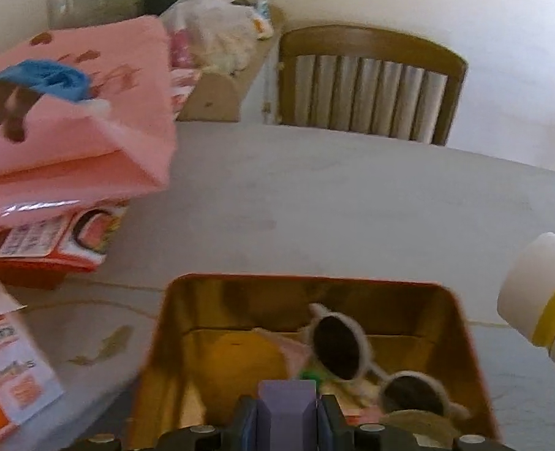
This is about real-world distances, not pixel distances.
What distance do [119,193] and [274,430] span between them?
18.6 centimetres

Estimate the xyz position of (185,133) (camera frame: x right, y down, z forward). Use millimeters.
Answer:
(-118, -121, 577)

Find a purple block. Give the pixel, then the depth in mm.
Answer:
[286, 422], 123 mm

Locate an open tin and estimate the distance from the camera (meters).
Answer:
(467,342), 0.243 meters

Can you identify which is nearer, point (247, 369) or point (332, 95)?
point (247, 369)

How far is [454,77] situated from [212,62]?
0.641 metres

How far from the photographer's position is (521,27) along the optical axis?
99.4cm

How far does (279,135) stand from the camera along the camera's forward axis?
1.885ft

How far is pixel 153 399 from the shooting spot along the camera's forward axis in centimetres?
22.4

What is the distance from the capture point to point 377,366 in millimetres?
298

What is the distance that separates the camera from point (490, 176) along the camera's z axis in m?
0.527

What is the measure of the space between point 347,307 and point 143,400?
0.479ft

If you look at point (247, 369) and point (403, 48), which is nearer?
point (247, 369)

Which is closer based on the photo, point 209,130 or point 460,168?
point 460,168

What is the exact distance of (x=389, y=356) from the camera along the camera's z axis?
0.303 m

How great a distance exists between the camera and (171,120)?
332 millimetres

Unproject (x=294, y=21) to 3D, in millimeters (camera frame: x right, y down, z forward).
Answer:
(41, -524, 1088)

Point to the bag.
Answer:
(8, 133)

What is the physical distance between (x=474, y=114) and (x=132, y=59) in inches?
40.04

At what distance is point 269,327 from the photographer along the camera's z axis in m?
0.307
